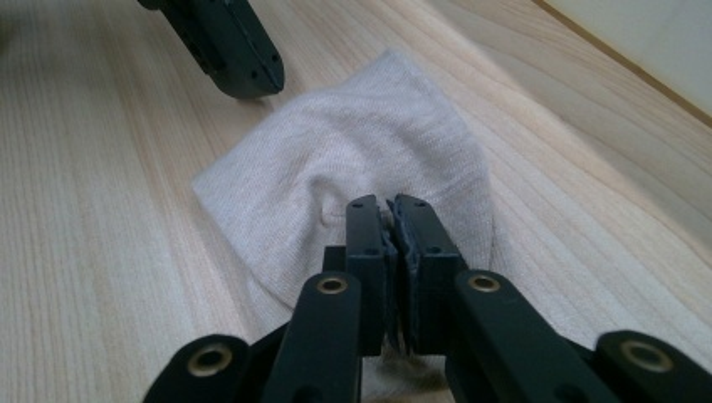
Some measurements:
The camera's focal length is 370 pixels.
Could you estimate how far the cloth @ [277, 193] is from the camera?
Somewhere near 10 centimeters.
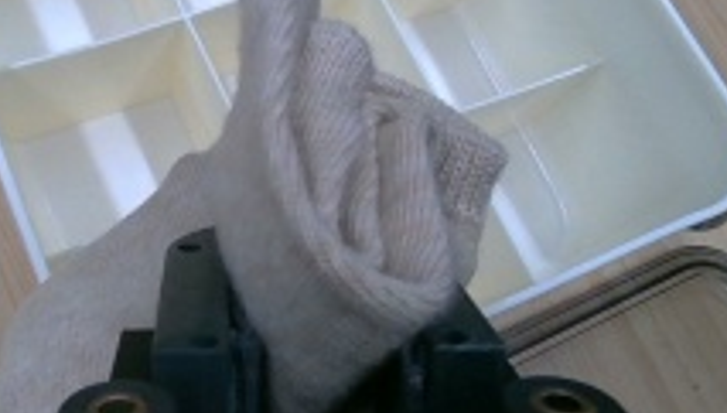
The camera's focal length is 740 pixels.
Could you estimate how far the surface at [336, 158] is from the camera?
Somewhere near 8 centimeters.
